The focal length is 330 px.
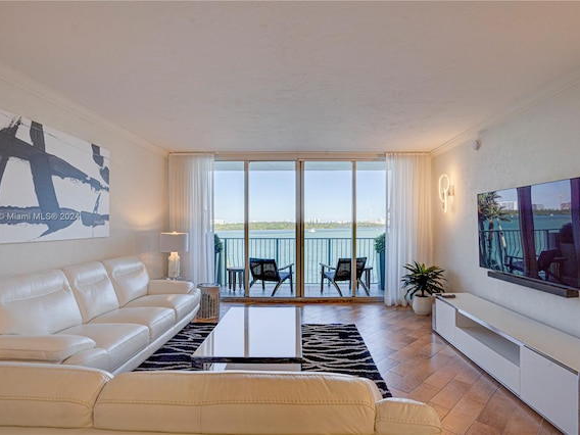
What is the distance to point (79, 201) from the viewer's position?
10.4ft

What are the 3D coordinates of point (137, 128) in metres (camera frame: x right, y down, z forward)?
(-1.83, -1.07, 3.90)

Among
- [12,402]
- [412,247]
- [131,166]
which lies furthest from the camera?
[412,247]

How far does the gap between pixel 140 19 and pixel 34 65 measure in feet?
3.71

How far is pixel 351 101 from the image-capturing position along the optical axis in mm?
3094

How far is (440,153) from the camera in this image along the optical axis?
16.7ft

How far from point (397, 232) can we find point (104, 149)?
14.0ft

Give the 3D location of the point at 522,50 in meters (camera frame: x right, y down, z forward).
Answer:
(1.48, -1.07, 2.19)

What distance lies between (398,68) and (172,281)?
3.34 metres

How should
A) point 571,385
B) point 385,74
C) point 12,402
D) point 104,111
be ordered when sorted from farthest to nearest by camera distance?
point 104,111 > point 385,74 > point 571,385 > point 12,402

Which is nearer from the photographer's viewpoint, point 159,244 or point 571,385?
point 571,385

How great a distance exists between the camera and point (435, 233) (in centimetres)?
533

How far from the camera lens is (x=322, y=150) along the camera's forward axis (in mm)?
5273

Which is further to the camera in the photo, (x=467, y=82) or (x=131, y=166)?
(x=131, y=166)

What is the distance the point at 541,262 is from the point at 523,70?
4.95ft

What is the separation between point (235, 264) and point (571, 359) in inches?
177

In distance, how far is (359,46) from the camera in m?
2.11

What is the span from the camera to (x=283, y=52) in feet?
7.14

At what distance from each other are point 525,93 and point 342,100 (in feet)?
5.01

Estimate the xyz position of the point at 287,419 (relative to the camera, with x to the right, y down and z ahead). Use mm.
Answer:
(-8, 525, 865)

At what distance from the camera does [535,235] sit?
285cm

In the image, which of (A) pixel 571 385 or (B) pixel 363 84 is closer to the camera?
(A) pixel 571 385

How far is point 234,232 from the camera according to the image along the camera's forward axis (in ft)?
18.5
